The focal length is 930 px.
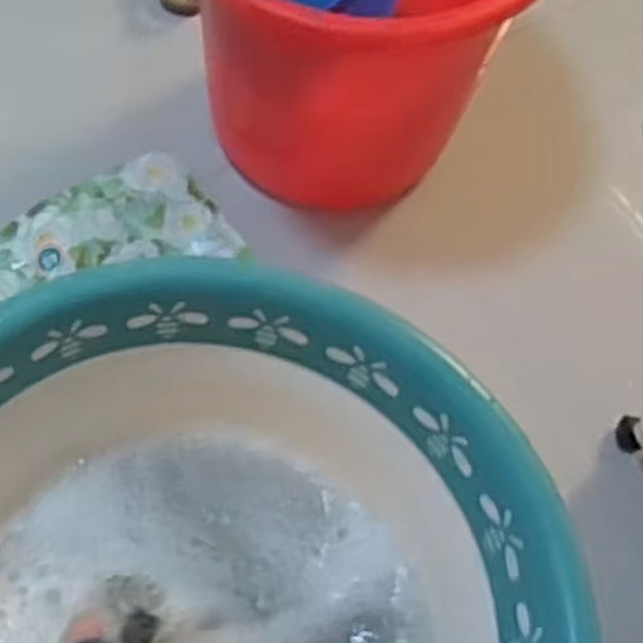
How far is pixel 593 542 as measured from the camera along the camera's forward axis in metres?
0.912

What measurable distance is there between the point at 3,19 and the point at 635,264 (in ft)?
5.490

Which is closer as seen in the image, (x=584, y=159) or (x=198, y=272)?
(x=198, y=272)

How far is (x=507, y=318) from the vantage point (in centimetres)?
102.8

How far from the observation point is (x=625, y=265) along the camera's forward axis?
3.213 feet

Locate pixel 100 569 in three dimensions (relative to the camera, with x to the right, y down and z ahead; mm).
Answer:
(-133, 150, 542)

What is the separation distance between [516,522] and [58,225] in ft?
1.923

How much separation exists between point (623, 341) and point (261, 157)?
0.399 metres

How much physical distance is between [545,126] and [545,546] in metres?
0.600

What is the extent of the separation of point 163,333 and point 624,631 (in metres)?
0.572

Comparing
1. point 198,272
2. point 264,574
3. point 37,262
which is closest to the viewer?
point 198,272

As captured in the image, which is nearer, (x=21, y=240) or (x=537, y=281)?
(x=21, y=240)

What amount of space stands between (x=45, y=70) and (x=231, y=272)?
1.879 metres

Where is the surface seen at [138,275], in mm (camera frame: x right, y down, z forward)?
(-101, -25, 507)

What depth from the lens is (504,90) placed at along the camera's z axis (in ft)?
3.262

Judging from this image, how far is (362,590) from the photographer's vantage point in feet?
1.810

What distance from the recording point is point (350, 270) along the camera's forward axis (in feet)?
3.454

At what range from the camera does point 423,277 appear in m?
1.040

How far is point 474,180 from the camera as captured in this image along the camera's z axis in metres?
1.015

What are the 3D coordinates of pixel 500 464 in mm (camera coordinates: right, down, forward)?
(88, 74, 497)

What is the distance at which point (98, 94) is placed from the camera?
225.4 centimetres

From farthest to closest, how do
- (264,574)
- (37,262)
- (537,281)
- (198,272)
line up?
(537,281), (37,262), (264,574), (198,272)
